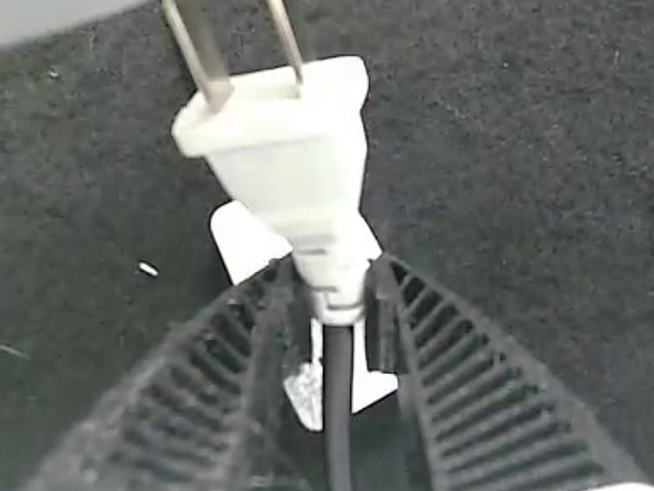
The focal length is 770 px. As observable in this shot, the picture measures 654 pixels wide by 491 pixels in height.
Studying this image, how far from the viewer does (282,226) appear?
0.113 m

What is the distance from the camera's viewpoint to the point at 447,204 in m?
0.178

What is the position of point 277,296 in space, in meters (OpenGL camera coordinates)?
(-0.007, -0.007, -0.116)

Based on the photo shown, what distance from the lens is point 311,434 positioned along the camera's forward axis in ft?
0.549

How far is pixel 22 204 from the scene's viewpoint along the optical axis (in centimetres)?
17.0

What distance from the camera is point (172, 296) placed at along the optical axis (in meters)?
0.170

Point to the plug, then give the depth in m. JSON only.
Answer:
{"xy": [279, 148], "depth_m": 0.103}

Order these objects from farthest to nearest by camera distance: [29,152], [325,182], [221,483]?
1. [29,152]
2. [325,182]
3. [221,483]

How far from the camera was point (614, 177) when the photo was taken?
0.183 metres

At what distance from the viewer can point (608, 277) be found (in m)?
0.180

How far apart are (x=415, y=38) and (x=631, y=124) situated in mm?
58

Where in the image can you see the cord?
[338, 464]

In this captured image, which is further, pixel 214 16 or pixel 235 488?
pixel 214 16

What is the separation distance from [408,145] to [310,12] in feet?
0.129

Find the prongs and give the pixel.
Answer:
[286,24]

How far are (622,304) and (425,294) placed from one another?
0.280ft

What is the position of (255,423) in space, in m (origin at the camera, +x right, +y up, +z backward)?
(-0.009, -0.022, -0.097)

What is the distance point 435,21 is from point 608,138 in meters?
0.052

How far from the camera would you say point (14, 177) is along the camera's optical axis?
0.557 feet

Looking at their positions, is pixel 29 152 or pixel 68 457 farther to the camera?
pixel 29 152
